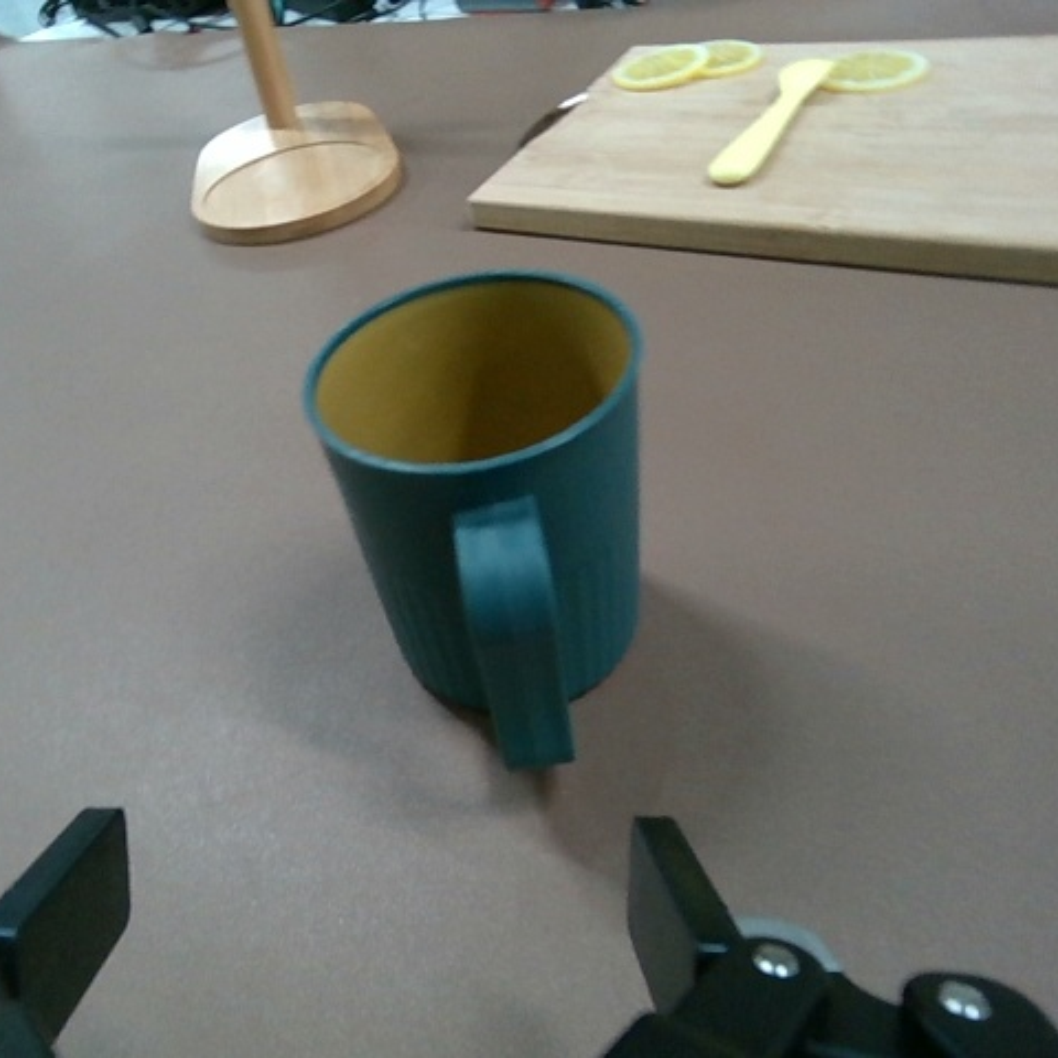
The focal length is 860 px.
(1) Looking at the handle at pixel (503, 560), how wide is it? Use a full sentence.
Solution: The true width of the handle at pixel (503, 560) is 1.7 centimetres.
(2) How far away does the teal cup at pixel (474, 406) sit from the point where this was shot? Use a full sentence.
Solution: Measured from the camera, the teal cup at pixel (474, 406) is 26.1 centimetres away.
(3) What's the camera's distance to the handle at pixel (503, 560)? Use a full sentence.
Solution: Measured from the camera, the handle at pixel (503, 560) is 17.3 centimetres away.
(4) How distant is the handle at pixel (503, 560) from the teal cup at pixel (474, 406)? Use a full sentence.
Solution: Going straight from the teal cup at pixel (474, 406) to the handle at pixel (503, 560) covers 9.9 centimetres.
